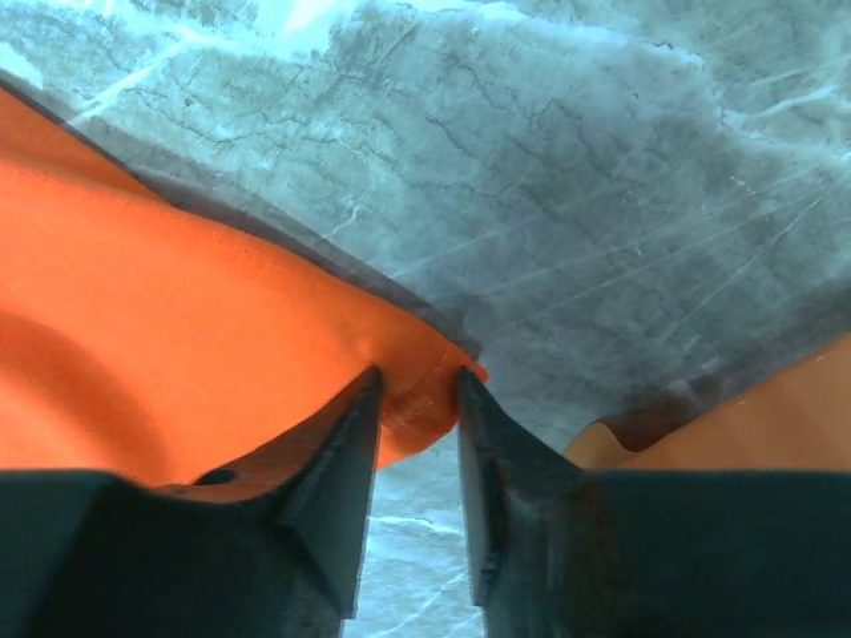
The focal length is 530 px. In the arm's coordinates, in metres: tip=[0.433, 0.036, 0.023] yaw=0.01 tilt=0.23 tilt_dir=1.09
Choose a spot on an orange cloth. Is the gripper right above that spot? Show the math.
Orange cloth: pixel (169, 339)
Where the gripper would land: (416, 372)
Gap right in the image ≈ -0.065 m
Gap up in the image ≈ 0.018 m
Image right, in the arm's axes = (cos(yaw), sin(yaw)) = (cos(0.01), sin(0.01)) = (1.000, 0.010)
Image up, in the arm's axes = (-sin(yaw), cos(yaw)) = (-0.010, 1.000)
Move = gap right × image right + gap up × image up = -0.065 × (1.000, 0.010) + 0.018 × (-0.010, 1.000) = (-0.065, 0.017) m
Goal = tip + move = (0.433, 0.036) + (-0.065, 0.017) = (0.368, 0.053) m
Distance to move = √((-0.065)² + 0.017²) = 0.067 m
Lined up (within 0.02 m)? 0.067 ≥ 0.02, so no
